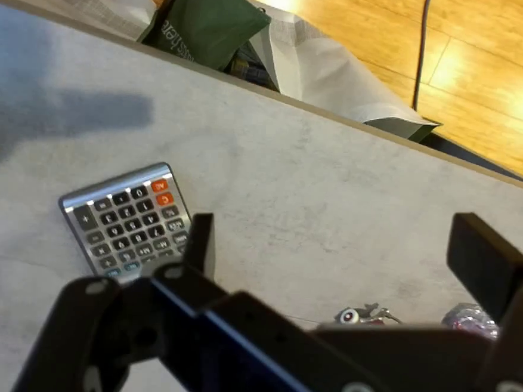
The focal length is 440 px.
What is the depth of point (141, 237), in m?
0.403
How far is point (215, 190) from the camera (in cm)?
41.7
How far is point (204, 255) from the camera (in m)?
0.128
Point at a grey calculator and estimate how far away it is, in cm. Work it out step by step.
Location: (126, 215)
Edge pixels: (79, 245), (183, 202)
Apparent size = sqrt((183 - 79)^2 + (245 - 202)^2) = 113 px
Real size ≈ 10.0 cm
Distance = focal length * real size / apparent size = 440 * 10.0 / 113 = 38.9 cm
